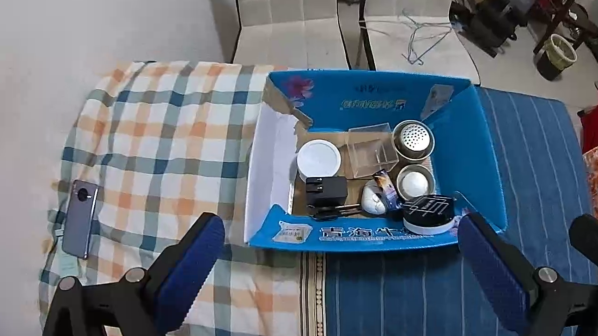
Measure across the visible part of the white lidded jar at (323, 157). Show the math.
Physical span ≈ 6.7 cm
Edges: (296, 161), (340, 155)
Apparent span = √((340 − 296)² + (161 − 155)²) = 44 px
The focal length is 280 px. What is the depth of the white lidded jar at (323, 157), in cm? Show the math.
Distance = focal length × physical span / apparent span = 280 × 6.7 / 44 = 42.6 cm
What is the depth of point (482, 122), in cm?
39.5
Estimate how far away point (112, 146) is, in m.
0.443
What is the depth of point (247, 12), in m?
1.017
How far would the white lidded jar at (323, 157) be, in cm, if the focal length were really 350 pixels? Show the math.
Distance = focal length × physical span / apparent span = 350 × 6.7 / 44 = 53.3 cm
